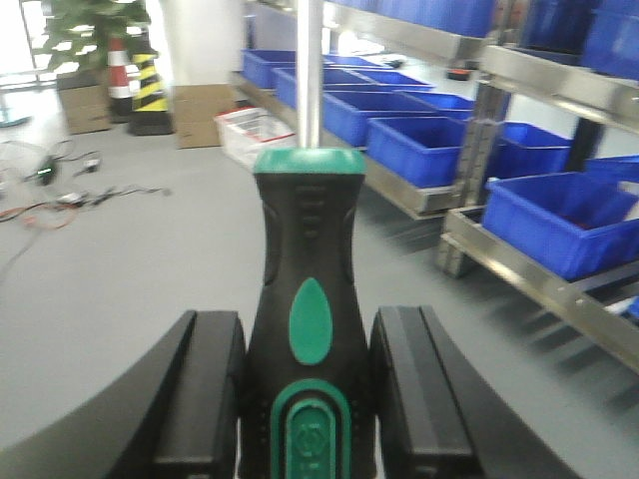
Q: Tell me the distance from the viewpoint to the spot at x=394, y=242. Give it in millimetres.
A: I'd say 2158 millimetres.
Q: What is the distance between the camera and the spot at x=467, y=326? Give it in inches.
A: About 67.6 inches from the camera.
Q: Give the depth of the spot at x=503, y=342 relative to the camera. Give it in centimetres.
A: The depth is 165.8 centimetres.
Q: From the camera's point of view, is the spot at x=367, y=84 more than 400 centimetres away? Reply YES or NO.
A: NO
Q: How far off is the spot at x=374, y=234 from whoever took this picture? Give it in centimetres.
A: 222.0 centimetres, roughly.
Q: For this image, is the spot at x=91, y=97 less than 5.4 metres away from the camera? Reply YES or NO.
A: YES
